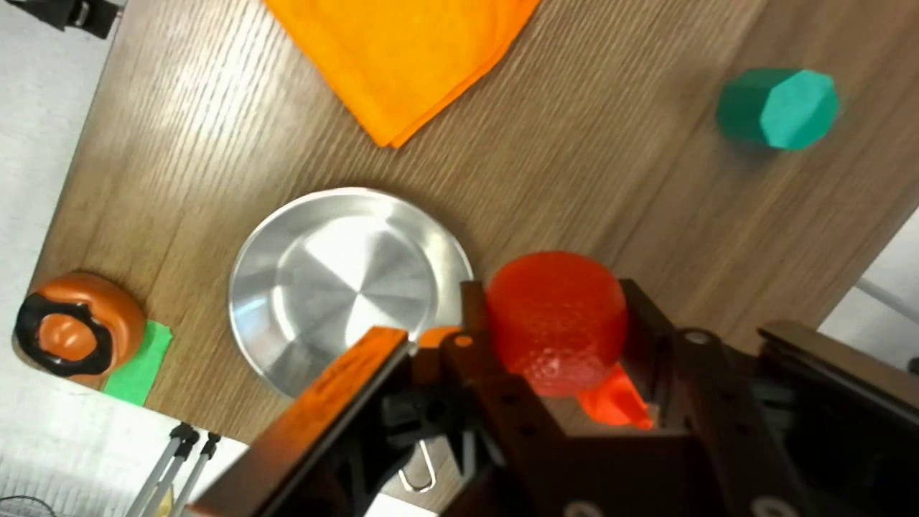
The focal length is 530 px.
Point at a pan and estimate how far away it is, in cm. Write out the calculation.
Position in the image: (344, 273)
Opposite edges: (231, 327), (446, 230)
Apparent size = √((446 - 231)² + (327 - 230)²) = 236 px
Physical size ≈ 13.2 cm
Distance from the camera = focal length · physical size / apparent size = 530 · 13.2 / 236 = 29.6 cm
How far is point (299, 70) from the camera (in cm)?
27.5
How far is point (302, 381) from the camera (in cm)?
31.3
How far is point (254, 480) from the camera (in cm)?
8.3
